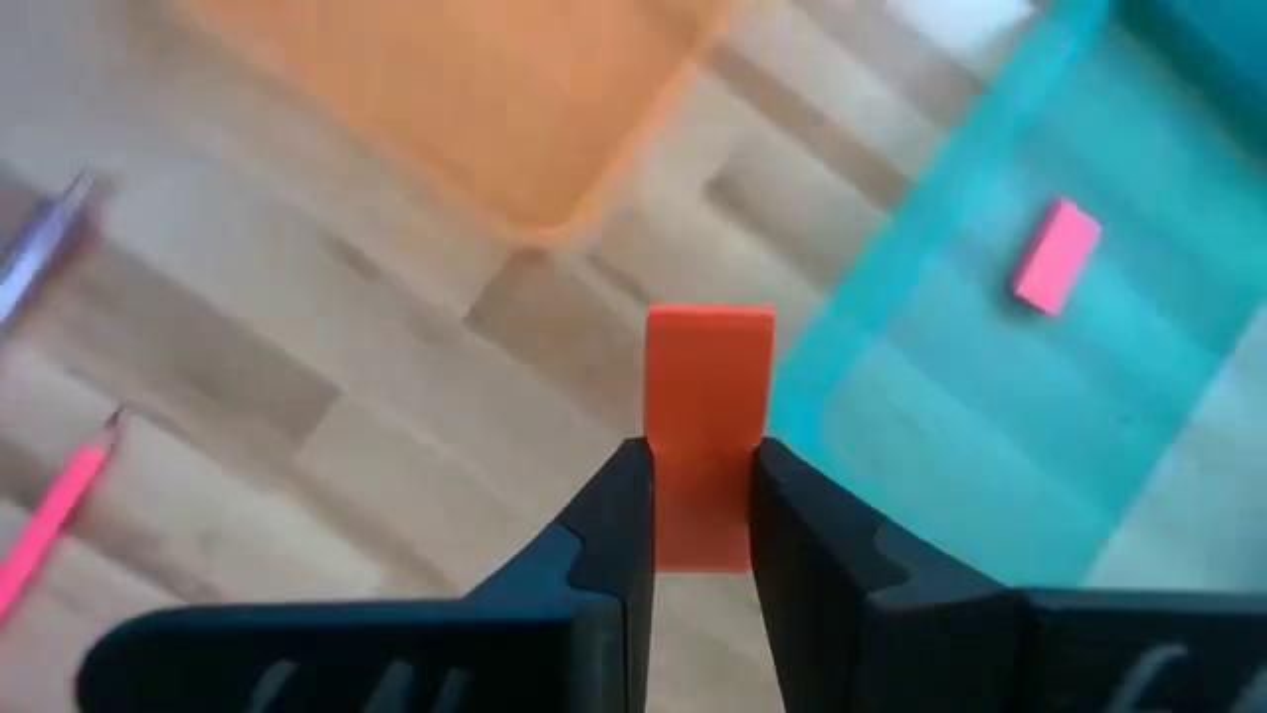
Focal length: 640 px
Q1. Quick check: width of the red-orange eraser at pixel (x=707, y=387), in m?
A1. Around 0.018 m.

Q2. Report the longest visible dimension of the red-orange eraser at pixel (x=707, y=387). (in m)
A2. Around 0.044 m.

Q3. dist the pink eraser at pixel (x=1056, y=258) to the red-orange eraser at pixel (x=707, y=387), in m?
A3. Around 0.238 m.

